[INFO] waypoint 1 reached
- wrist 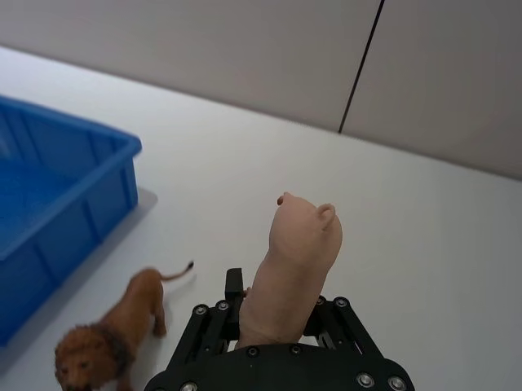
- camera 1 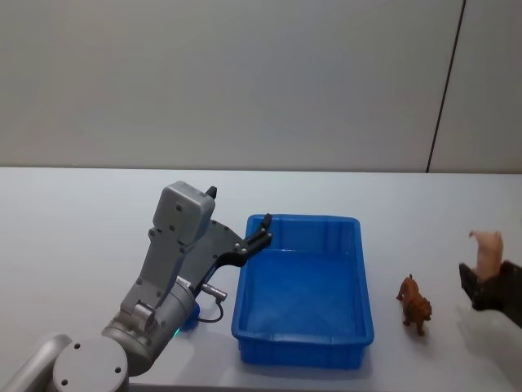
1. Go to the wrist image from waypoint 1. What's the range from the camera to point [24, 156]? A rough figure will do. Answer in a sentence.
Relative to the camera, point [24, 156] sits at a depth of 332 millimetres.
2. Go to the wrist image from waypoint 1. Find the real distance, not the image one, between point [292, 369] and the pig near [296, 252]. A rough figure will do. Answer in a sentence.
Point [292, 369] and the pig near [296, 252] sit about 40 millimetres from each other.
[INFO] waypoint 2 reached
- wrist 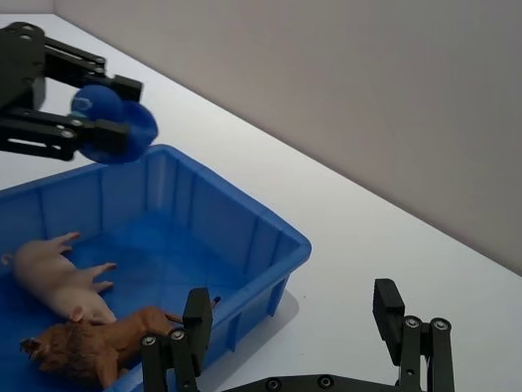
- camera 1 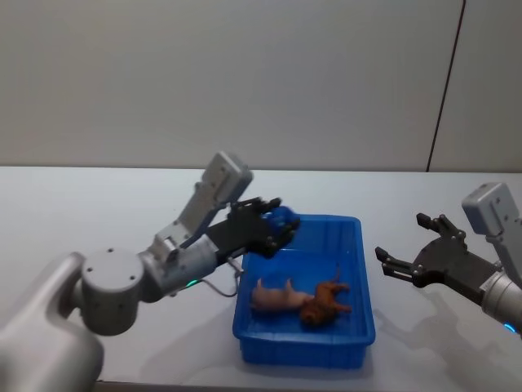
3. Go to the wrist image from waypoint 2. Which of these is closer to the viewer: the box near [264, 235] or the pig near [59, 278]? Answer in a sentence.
Between the box near [264, 235] and the pig near [59, 278], the one closer to the camera is the pig.
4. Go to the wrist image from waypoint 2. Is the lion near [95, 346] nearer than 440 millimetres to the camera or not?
yes
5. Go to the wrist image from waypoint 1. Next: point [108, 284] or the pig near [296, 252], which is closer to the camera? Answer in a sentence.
Of point [108, 284] and the pig near [296, 252], nearest the camera position is the pig near [296, 252].
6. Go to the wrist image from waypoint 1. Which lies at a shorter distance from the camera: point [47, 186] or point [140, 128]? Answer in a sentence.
Measured from the camera, the closer of point [47, 186] and point [140, 128] is point [47, 186].
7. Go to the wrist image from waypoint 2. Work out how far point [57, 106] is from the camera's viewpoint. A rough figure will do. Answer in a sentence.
The z-distance from the camera to point [57, 106] is 531 millimetres.
